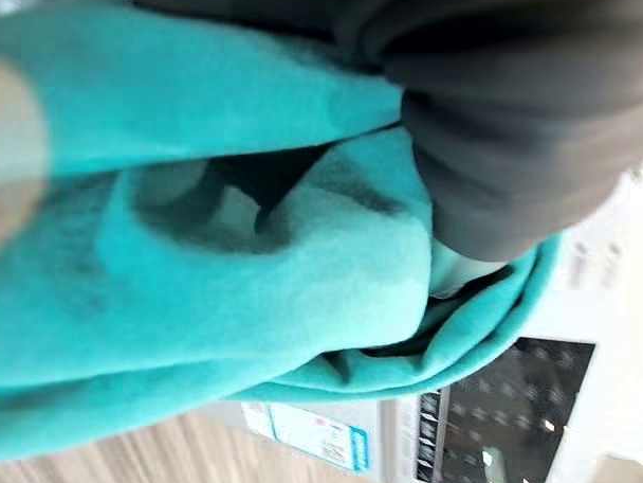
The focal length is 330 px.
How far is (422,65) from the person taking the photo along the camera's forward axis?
0.194 feet

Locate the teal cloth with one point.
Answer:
[199,261]

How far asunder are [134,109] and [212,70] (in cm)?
1.7

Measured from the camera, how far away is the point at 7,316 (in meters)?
0.063

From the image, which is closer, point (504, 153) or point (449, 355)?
point (504, 153)

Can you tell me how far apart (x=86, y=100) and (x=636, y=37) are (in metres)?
0.090

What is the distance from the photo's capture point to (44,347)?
6.5 centimetres

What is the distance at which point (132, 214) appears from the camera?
6.9cm

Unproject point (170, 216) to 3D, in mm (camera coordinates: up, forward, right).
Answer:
(5, 74, -33)

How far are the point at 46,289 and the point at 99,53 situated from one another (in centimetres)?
4.6

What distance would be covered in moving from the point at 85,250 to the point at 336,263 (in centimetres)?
5.2

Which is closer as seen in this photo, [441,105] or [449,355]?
[441,105]

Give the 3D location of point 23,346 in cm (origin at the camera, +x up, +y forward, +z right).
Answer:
(-2.0, 6.2, -5.5)

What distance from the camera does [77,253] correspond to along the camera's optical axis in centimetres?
6.7

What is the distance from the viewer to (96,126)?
0.066 metres

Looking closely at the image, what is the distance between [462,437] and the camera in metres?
0.255

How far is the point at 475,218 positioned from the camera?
0.076 metres

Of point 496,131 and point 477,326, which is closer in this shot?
point 496,131
